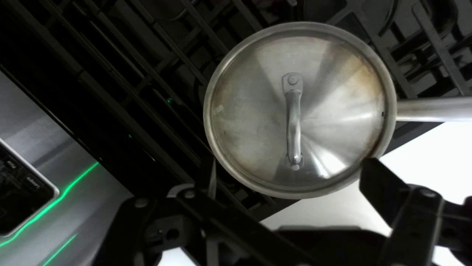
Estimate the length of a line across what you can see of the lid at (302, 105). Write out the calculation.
Physical size: about 17.9 cm
Edges: (231, 174), (366, 44)
Size in pixels = sqrt((366 - 231)^2 + (174 - 44)^2) = 187 px
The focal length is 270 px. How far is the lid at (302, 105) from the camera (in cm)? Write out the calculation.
Depth = focal length * physical size / size in pixels = 270 * 17.9 / 187 = 25.8 cm
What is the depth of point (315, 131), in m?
0.28
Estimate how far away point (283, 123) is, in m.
0.28
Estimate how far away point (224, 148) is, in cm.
29.4
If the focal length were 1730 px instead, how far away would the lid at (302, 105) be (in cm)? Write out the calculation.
Depth = focal length * physical size / size in pixels = 1730 * 17.9 / 187 = 165.6 cm
